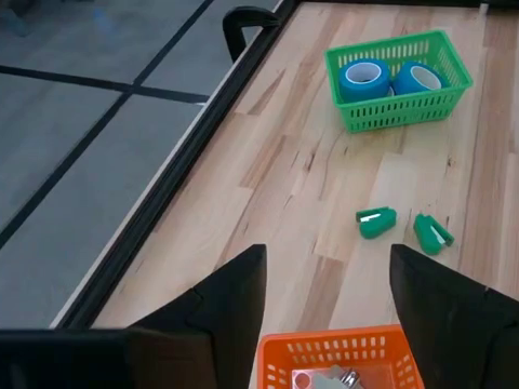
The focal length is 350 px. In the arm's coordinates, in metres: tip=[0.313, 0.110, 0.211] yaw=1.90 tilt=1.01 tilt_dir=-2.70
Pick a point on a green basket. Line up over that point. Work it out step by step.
Green basket: pixel (399, 70)
Spot straight below the gripper: (359, 383)
Offset right in the picture ≈ 0.086 m
Offset up in the picture ≈ 0.331 m
Picture right, in the arm's axes = (cos(yaw), sin(yaw)) = (cos(1.90), sin(1.90)) = (-0.323, 0.946)
Picture up, in the arm's axes = (-sin(yaw), cos(yaw)) = (-0.946, -0.323)
Move = offset right * picture right + offset up * picture up = 0.086 * (-0.323, 0.946) + 0.331 * (-0.946, -0.323) = (-0.341, -0.026) m
Goal = tip + move = (0.313, 0.110) + (-0.341, -0.026) = (-0.028, 0.084) m
Length of the move = sqrt((-0.341)^2 + (-0.026)^2) = 0.342 m
Lined up already (within 0.02 m)? 0.342 >= 0.02, so no
